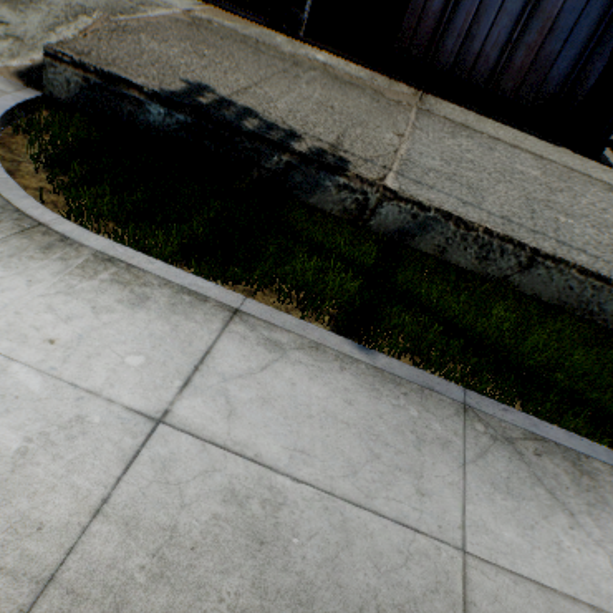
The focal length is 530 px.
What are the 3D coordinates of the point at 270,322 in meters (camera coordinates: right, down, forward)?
(-0.28, 0.15, 4.06)

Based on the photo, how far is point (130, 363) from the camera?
323cm

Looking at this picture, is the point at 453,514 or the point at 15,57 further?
the point at 15,57

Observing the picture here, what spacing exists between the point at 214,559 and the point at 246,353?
5.10 feet

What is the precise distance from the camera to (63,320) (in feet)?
11.0

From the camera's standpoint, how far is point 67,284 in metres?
3.67

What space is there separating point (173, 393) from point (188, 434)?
33 centimetres

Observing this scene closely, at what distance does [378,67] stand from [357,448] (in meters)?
9.54

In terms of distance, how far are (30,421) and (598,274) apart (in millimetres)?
5514

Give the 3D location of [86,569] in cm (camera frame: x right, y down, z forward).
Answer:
(-95, 115, 214)

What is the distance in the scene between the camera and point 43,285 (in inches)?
141

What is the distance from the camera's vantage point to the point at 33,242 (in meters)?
3.93

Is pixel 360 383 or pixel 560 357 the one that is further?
pixel 560 357

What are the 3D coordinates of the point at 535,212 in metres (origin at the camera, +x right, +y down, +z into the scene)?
(2.78, -1.08, 6.77)

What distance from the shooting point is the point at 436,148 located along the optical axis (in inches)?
305

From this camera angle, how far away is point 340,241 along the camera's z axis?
5.50 metres

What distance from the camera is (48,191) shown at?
4.94 m

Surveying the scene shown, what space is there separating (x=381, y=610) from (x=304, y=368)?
171cm

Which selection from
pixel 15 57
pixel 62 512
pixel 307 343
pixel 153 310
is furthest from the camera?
pixel 15 57

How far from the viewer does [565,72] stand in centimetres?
1052

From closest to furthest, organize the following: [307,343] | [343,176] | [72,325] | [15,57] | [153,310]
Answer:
[72,325]
[153,310]
[307,343]
[343,176]
[15,57]

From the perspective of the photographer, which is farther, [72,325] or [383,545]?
[72,325]

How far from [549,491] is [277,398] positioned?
1.93 metres
